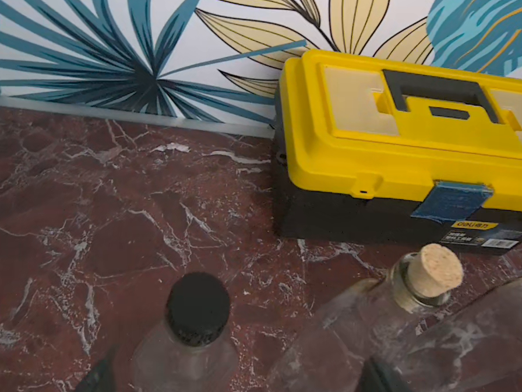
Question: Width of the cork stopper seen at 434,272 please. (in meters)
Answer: about 0.028 m

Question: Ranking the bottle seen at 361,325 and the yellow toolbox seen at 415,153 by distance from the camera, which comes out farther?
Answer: the yellow toolbox

